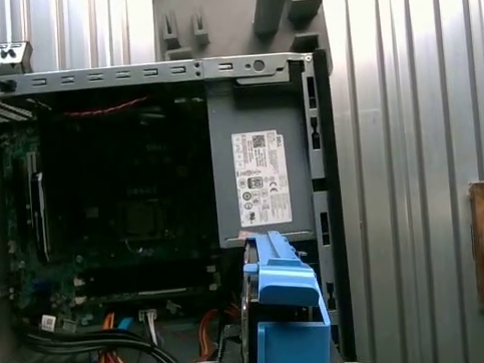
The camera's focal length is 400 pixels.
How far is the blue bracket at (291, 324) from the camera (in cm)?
11.7
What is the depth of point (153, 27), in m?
0.489
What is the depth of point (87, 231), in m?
0.458
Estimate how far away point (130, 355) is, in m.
0.408
